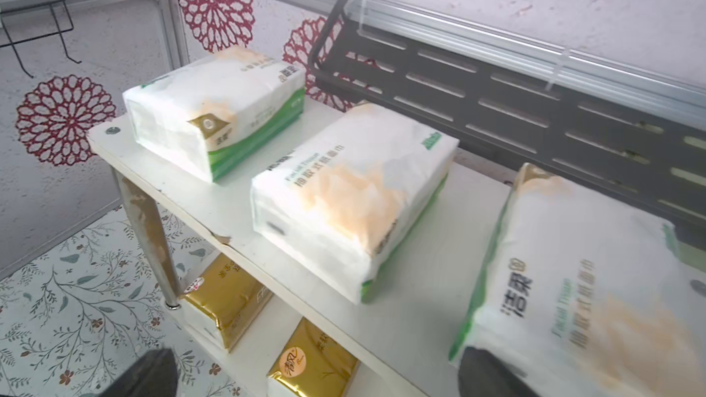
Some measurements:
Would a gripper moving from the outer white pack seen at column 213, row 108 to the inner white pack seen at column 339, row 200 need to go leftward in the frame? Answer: no
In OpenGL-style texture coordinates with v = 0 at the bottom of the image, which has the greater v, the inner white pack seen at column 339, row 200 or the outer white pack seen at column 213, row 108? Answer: the outer white pack
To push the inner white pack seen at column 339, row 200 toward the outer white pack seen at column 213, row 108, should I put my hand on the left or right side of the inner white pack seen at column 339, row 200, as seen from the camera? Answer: right
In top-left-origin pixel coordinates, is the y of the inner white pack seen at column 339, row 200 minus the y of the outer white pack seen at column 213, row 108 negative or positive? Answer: positive
